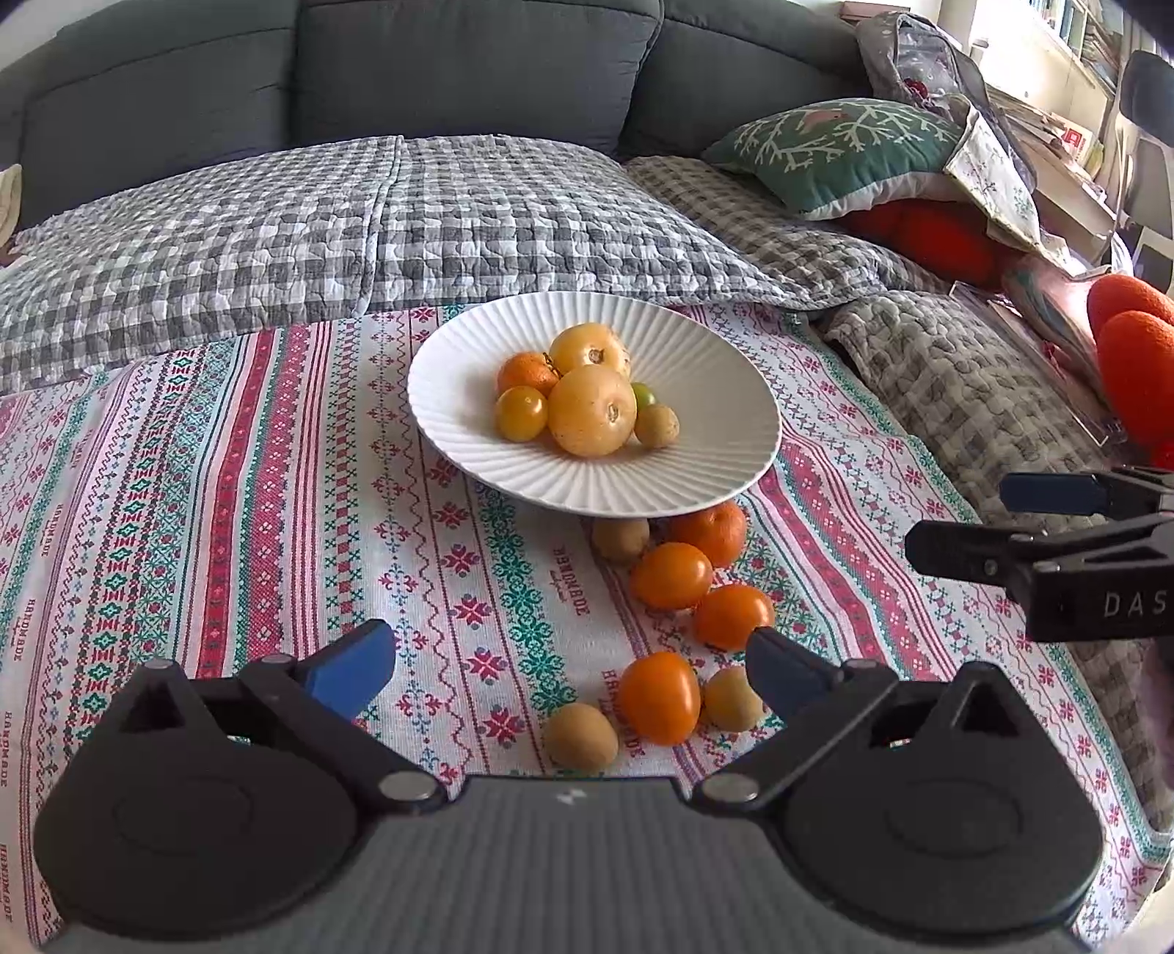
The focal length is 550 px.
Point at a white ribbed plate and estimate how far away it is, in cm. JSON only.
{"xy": [719, 395], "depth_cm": 33.0}
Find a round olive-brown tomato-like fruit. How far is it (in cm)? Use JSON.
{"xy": [593, 402], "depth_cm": 28.4}
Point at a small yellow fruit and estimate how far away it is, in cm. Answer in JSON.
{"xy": [580, 737], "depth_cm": 18.9}
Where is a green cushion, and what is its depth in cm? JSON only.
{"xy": [837, 157], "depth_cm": 47.7}
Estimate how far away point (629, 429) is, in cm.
29.8
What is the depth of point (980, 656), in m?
0.244
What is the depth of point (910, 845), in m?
0.043
